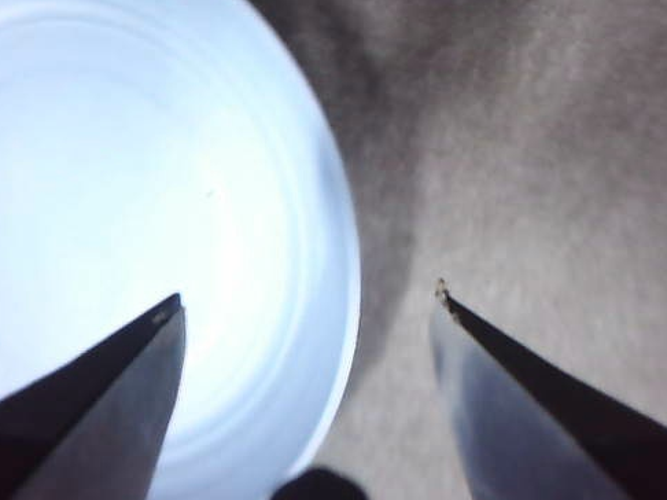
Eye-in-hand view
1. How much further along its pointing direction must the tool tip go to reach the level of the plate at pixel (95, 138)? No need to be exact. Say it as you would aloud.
Seven centimetres
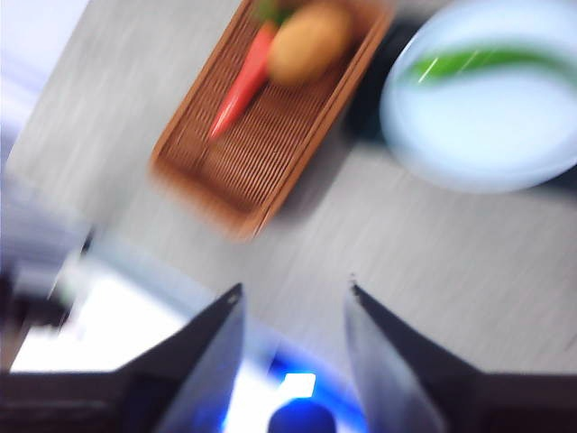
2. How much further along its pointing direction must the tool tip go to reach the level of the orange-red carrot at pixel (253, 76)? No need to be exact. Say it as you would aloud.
Thirty-nine centimetres
